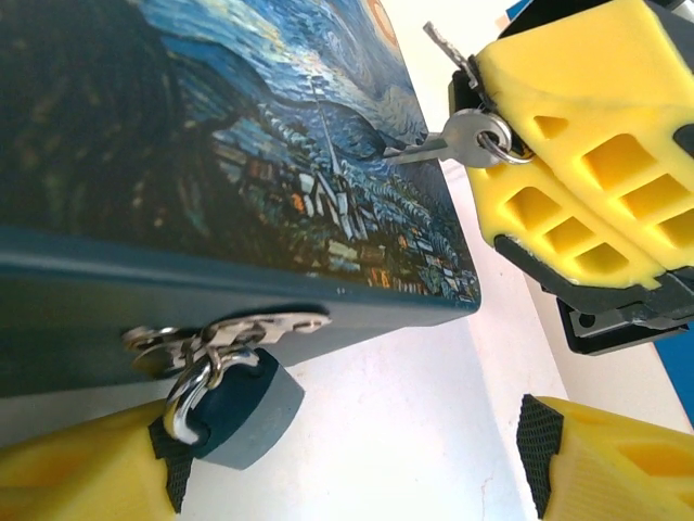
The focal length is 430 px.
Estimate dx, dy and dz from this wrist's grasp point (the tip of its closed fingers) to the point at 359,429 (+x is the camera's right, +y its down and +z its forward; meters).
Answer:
(0.003, 0.038, 0.087)

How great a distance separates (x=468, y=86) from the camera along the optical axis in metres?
0.088

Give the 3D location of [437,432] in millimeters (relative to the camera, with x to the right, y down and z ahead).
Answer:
(50, 97, 238)

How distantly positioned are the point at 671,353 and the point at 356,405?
23.70 inches

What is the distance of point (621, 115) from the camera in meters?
0.075

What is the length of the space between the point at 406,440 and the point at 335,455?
0.191ft

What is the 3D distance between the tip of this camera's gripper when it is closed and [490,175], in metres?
0.061

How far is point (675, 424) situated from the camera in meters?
0.563

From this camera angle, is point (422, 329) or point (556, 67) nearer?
point (556, 67)

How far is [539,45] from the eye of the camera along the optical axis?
0.085 metres

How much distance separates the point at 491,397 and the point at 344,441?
0.203m

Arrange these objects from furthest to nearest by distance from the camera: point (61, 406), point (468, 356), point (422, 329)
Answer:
1. point (468, 356)
2. point (422, 329)
3. point (61, 406)

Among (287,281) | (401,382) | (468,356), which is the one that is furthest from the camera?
(468,356)

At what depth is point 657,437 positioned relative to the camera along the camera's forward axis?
0.070 m

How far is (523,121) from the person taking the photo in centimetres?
8.2

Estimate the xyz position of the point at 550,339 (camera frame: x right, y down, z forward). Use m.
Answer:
(0.315, 0.126, 0.660)

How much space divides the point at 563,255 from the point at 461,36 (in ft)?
1.700

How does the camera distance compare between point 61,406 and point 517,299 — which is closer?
point 61,406

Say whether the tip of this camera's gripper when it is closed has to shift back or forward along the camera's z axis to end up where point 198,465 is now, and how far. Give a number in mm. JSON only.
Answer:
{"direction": "forward", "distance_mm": 23}

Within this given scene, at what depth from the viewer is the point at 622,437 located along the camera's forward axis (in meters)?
0.070

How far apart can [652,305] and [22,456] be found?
0.134m

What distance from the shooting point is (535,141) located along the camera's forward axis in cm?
8.4

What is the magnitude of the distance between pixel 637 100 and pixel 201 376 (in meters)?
0.092

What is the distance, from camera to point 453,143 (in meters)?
0.093

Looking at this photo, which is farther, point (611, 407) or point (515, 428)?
point (611, 407)

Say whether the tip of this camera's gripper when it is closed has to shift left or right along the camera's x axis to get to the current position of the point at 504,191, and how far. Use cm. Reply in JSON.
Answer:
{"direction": "right", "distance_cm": 3.4}

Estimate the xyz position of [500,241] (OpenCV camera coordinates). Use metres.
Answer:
(0.038, -0.004, 0.106)
